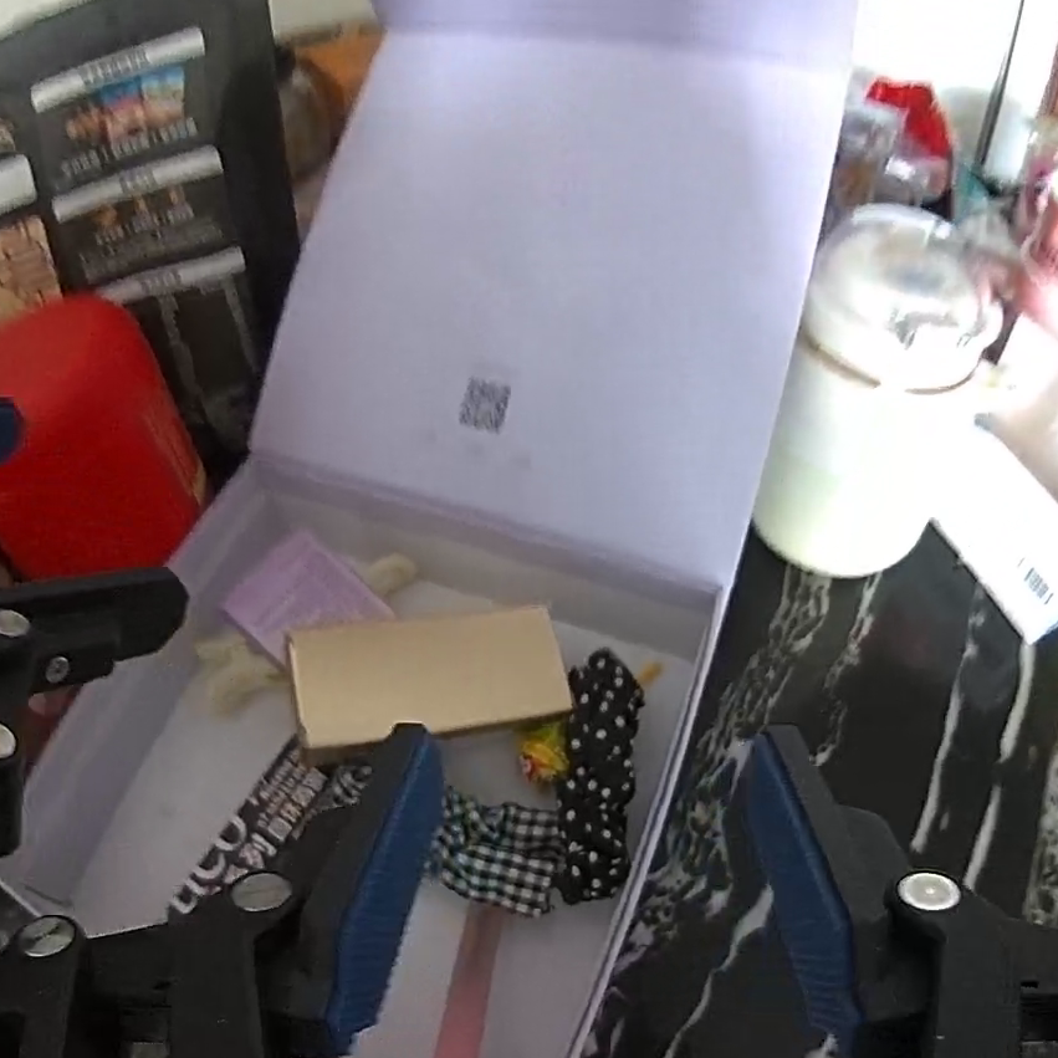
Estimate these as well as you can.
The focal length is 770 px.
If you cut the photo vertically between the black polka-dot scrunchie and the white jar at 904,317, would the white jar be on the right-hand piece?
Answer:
Yes.
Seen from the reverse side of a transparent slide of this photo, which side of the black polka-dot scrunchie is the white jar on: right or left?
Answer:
Left.
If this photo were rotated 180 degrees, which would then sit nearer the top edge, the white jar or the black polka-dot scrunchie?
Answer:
The black polka-dot scrunchie.
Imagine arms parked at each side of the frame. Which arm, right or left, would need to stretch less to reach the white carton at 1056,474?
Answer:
Right.
